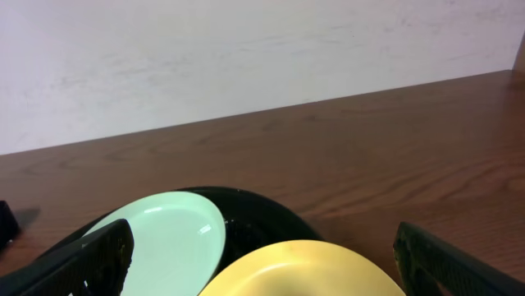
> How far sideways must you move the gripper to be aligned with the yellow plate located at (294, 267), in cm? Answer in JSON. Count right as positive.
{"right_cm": 3.1}
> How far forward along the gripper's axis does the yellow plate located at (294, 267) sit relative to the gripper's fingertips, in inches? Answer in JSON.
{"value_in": 4.1}
